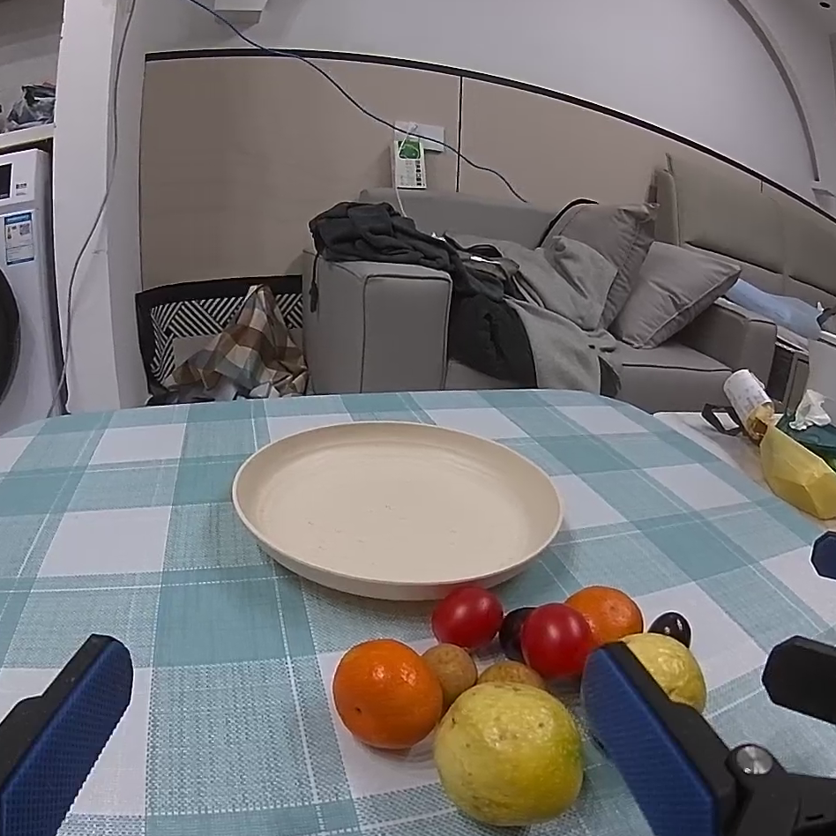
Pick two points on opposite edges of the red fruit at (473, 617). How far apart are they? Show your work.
True span ≈ 3.0 cm
Opposite edges: (435, 607), (500, 625)
Span in the image = √((500 − 435)² + (625 − 607)²) = 67 px
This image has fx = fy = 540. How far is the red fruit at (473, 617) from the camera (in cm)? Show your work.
Depth = focal length × true span ÷ span in the image = 540 × 3.0 ÷ 67 = 24.2 cm
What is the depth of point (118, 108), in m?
0.938
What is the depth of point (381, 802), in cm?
16.7
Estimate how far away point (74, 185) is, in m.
0.922
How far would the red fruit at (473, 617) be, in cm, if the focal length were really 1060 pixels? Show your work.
Depth = focal length × true span ÷ span in the image = 1060 × 3.0 ÷ 67 = 47.5 cm
